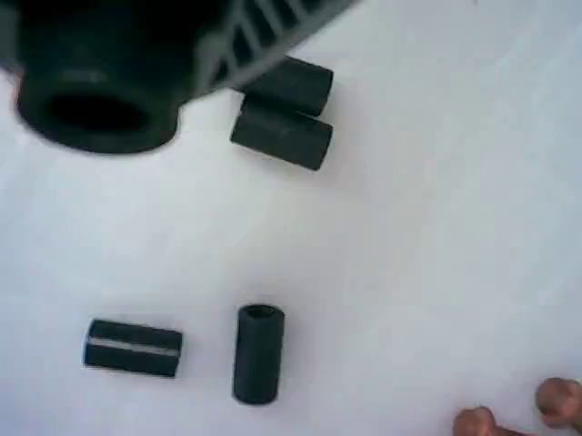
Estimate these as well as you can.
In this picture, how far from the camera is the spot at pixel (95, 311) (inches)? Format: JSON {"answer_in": 11.9}
